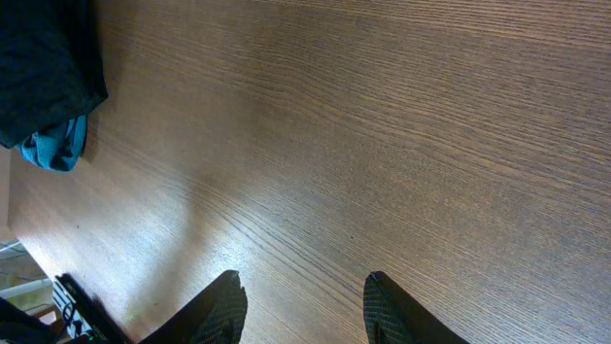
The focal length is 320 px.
Tell which is farther away: the spot at (420,60) or the spot at (116,176). The spot at (116,176).
Depth of the spot at (188,73) from the viewer? 42.7 cm.
Determine whether the spot at (88,310) is located at a distance greater than 100 cm from the camera. No.
What depth does the camera see the spot at (393,316) at? 6.9 cm.
